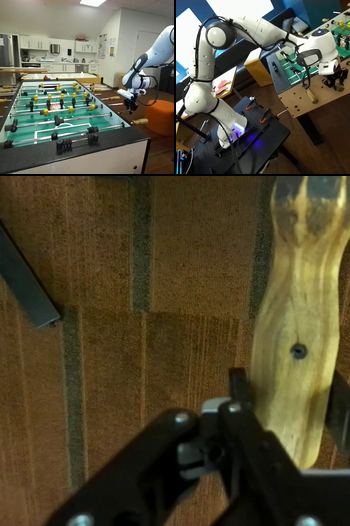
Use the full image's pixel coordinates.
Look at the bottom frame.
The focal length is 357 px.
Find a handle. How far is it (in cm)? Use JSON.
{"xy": [302, 298], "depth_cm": 13.1}
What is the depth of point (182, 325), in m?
1.01
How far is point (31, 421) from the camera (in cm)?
109.2
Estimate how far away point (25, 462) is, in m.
1.14
